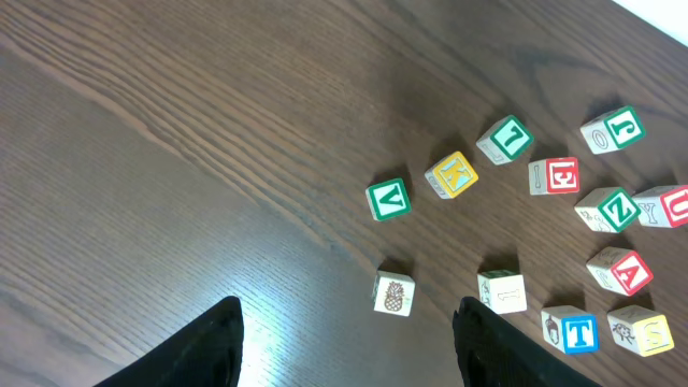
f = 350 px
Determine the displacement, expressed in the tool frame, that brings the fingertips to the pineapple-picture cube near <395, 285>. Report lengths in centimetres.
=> Right: 4.1 centimetres, then down: 12.5 centimetres, then forward: 15.8 centimetres.
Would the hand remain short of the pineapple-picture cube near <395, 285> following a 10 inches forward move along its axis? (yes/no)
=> No.
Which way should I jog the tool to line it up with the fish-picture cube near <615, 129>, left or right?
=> Right.
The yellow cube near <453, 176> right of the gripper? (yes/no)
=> Yes.
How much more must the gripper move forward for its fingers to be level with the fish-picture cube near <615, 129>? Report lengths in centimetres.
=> 22.7 centimetres.
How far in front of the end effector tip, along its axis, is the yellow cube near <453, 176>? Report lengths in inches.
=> 8.0 inches.
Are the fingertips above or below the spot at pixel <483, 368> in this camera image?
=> Above.
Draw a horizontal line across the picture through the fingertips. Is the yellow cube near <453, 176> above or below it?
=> Above.
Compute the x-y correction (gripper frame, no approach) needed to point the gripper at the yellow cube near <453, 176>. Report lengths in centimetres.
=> Right: 9.1 centimetres, then down: 4.6 centimetres.
